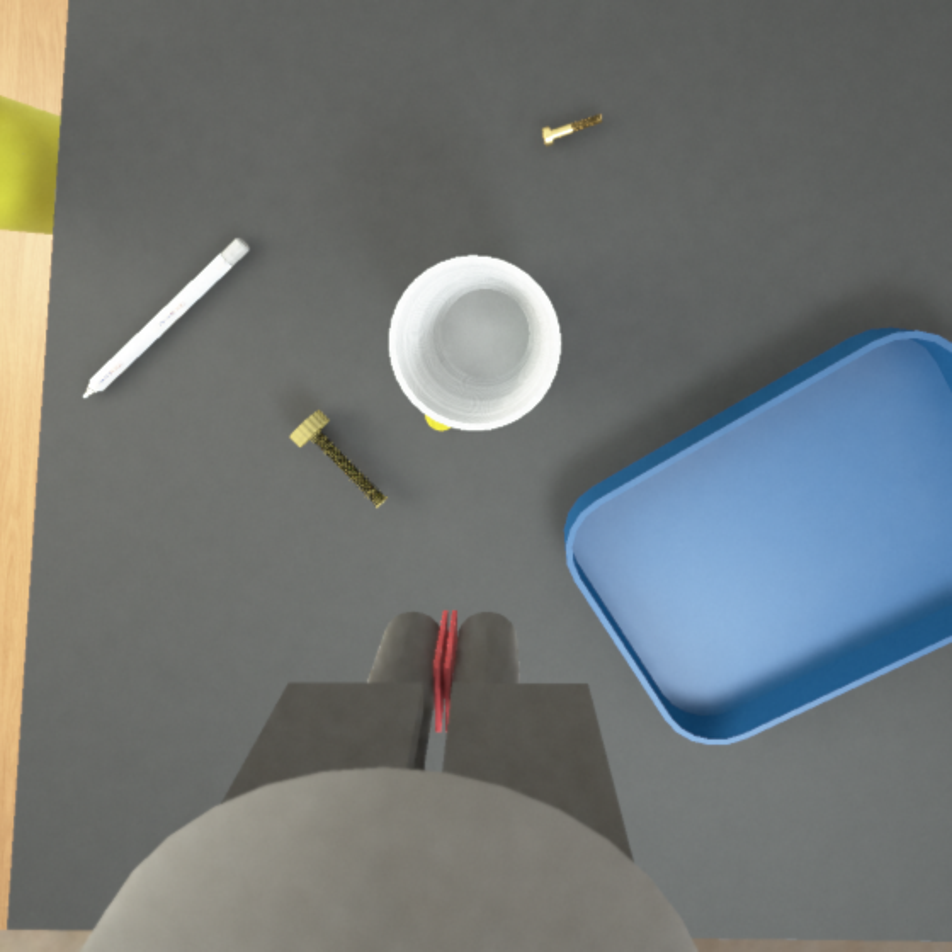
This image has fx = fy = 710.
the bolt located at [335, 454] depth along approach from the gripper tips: 26.7 centimeters
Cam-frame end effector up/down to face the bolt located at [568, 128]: up
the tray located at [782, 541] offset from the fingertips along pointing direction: 26.6 centimeters
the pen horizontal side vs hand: left
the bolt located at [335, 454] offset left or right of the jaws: 8.5 centimeters left
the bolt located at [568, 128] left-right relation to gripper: right
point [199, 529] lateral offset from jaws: 18.1 centimeters left
